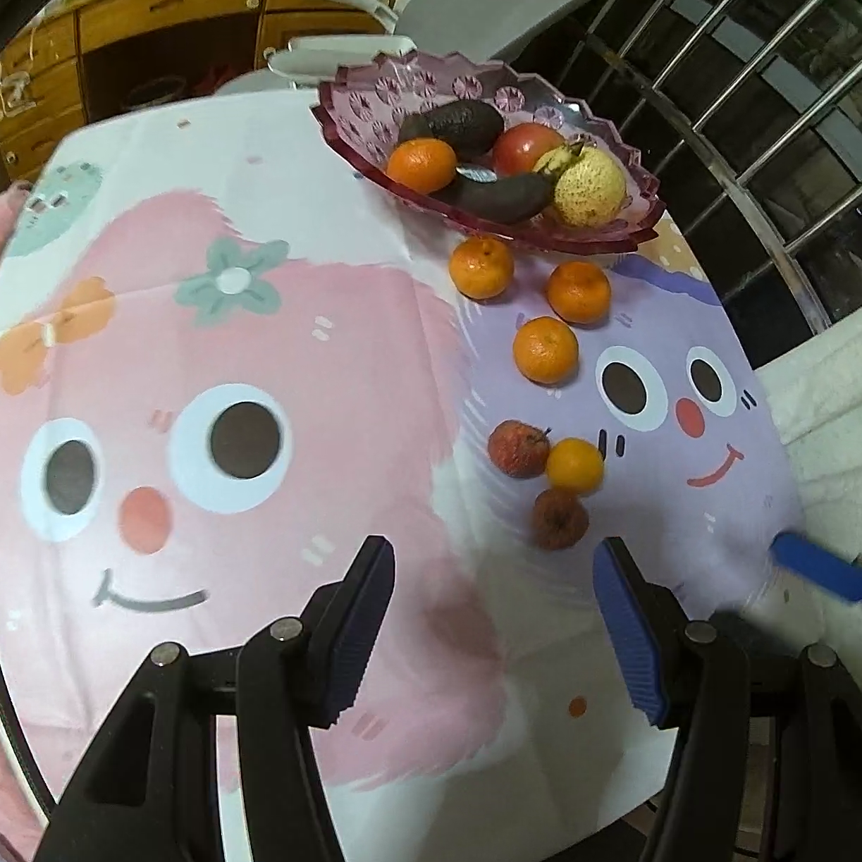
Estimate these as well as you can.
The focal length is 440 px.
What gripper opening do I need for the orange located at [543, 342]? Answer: 3.9 cm.
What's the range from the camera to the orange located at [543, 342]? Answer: 24.5 cm.
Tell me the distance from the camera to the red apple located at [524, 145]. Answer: 27.7 cm.
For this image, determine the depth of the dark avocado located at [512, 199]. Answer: 25.1 cm.
